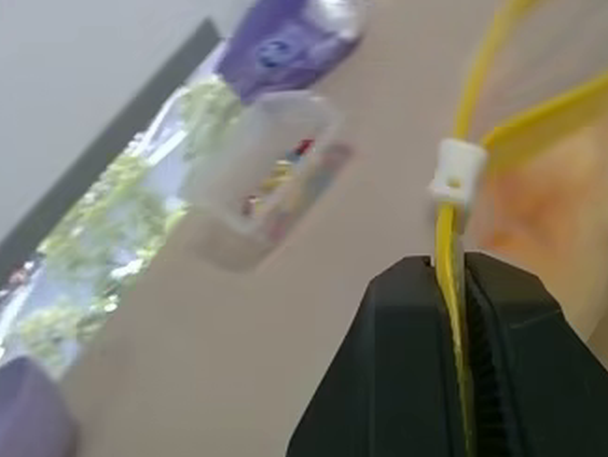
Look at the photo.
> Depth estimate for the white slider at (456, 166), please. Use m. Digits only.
0.099
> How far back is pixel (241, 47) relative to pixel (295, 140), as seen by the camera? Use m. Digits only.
0.145
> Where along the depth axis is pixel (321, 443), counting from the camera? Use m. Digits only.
0.066
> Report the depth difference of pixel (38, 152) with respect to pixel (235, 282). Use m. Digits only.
0.341
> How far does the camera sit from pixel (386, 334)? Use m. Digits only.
0.073
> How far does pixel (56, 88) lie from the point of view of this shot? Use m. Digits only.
0.813
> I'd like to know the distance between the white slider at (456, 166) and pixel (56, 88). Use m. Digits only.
0.781
